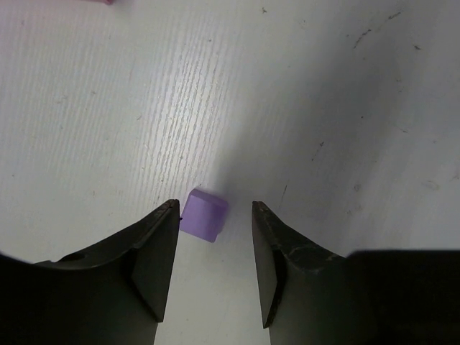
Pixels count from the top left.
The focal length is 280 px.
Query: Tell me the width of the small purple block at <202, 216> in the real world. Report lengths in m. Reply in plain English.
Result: For the small purple block at <202, 216>, the width is 0.030 m.
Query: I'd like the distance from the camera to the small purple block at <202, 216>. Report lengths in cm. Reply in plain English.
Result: The range from the camera to the small purple block at <202, 216> is 20.4 cm.
